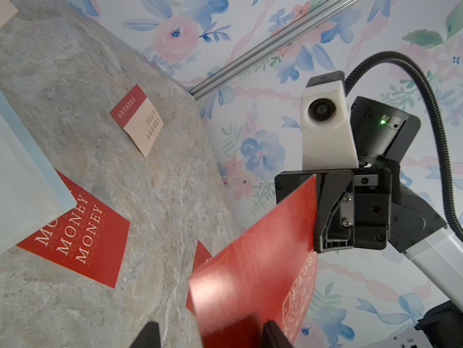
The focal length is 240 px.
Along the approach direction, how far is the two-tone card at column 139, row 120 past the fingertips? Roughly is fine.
Around 41 centimetres forward.
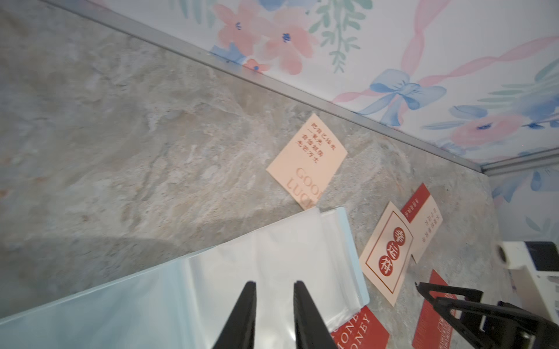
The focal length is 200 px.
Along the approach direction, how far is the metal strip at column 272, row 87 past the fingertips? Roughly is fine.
Around 30 centimetres forward.
